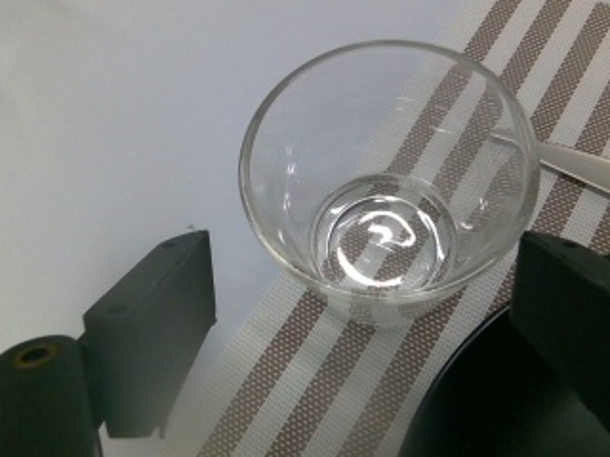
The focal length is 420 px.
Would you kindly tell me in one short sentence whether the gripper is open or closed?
The gripper is open.
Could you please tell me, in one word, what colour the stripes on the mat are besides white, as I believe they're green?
Brown
Could you estimate how far the point at 483,400 is from the camera? No need to be exact.
5 inches
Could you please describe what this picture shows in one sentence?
A clear glass bowl or cup sits on a brown and white striped mat over a white surface, with part of a metal utensil, a dark round object and dark gripper fingers also in view.
Tell me the distance between the point at 483,400 and the surface at 313,67. No need to be exact.
5 inches
